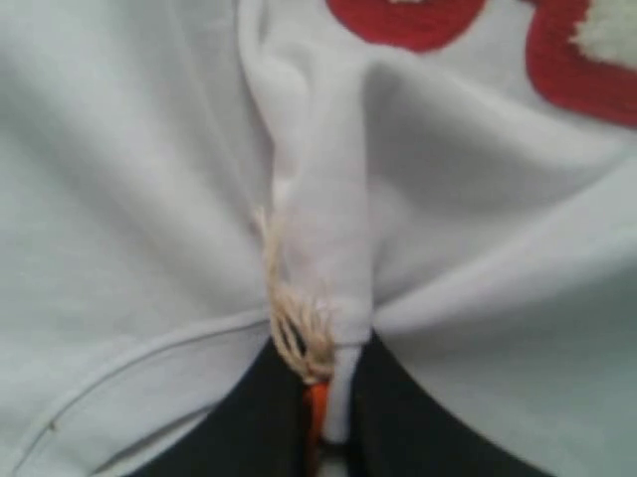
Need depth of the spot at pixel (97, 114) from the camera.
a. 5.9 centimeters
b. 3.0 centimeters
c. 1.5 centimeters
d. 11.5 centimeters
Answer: d. 11.5 centimeters
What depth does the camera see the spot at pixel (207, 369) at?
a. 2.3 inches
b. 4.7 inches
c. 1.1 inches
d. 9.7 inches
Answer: b. 4.7 inches
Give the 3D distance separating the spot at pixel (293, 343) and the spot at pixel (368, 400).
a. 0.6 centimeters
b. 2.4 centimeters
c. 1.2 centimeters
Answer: b. 2.4 centimeters
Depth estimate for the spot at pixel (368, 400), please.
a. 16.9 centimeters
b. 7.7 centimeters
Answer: b. 7.7 centimeters
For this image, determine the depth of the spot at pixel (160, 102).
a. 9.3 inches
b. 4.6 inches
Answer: b. 4.6 inches
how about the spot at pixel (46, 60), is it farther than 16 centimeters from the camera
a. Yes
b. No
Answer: b. No
